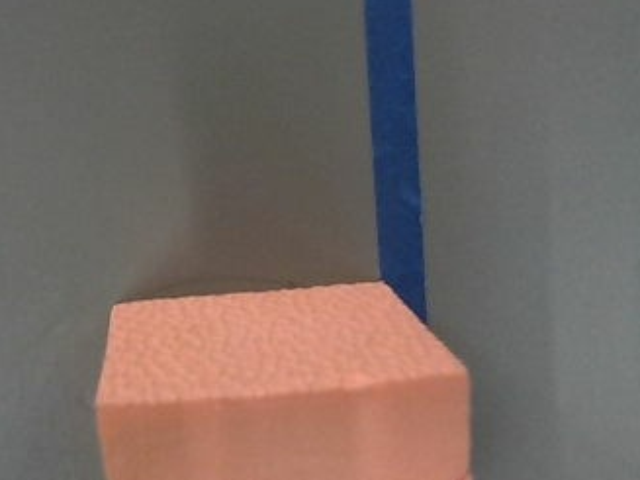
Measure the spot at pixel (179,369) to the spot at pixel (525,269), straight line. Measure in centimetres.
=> 8.8
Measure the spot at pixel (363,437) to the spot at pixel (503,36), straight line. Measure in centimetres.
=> 9.4
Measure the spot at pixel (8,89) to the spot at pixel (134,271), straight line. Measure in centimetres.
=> 4.6
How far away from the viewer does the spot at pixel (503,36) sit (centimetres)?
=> 19.4
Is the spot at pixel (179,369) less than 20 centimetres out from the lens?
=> yep
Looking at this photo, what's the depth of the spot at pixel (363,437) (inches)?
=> 5.6
